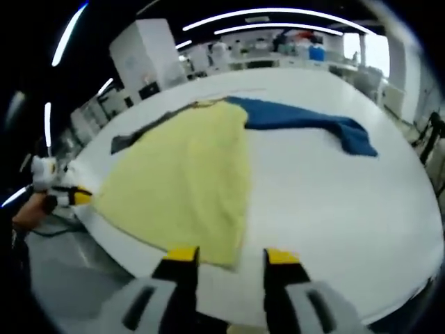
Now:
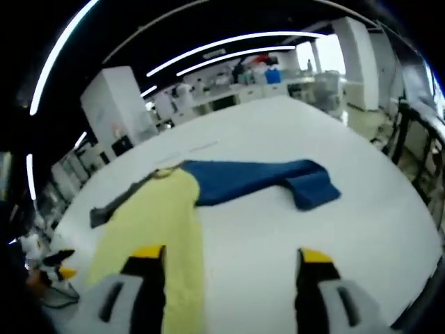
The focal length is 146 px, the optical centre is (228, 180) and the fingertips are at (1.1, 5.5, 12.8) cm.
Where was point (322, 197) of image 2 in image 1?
[364, 150]
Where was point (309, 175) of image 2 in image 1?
[354, 129]
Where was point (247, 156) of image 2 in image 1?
[294, 104]
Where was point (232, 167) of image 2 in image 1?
[281, 106]
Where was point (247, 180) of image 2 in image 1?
[297, 117]
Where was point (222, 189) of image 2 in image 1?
[271, 120]
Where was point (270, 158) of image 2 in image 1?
[316, 110]
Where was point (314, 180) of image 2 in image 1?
[358, 134]
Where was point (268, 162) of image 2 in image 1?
[315, 111]
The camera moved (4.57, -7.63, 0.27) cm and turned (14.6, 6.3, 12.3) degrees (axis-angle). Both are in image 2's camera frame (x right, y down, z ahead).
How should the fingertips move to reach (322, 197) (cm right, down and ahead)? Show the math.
Match in image 1: (364, 150)
Lens distortion: too large to triangulate
Estimated depth ~ 19.0 cm
Right of the camera ~ 14.6 cm
Down from the camera ~ 2.6 cm
Offset = (right, down, depth) - fingertips = (14.6, 2.6, 19.0) - (1.1, 5.5, 12.8) = (13.5, -2.9, 6.2) cm
Would the fingertips close on that exact spot? no
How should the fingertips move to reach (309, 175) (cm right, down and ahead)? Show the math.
Match in image 1: (354, 129)
Lens distortion: too large to triangulate
Estimated depth ~ 22.5 cm
Right of the camera ~ 14.1 cm
Down from the camera ~ -1.0 cm
Offset = (right, down, depth) - fingertips = (14.1, -1.0, 22.5) - (1.1, 5.5, 12.8) = (13.0, -6.5, 9.7) cm
Would the fingertips close on that exact spot? no
